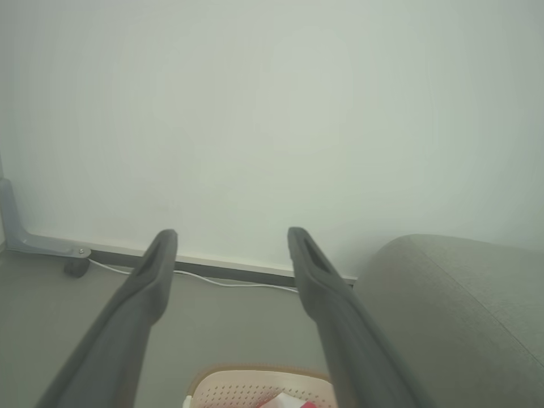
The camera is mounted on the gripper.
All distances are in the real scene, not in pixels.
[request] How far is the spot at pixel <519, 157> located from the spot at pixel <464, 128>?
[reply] Around 22.8 centimeters.
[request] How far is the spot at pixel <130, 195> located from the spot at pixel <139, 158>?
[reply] Around 10.9 centimeters.
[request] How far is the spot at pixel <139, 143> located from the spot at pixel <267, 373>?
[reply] Around 57.1 centimeters.
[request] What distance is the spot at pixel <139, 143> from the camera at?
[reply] Somewhere near 64.2 centimeters.
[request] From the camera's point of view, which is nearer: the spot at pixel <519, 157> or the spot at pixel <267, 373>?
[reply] Should be the spot at pixel <267, 373>.
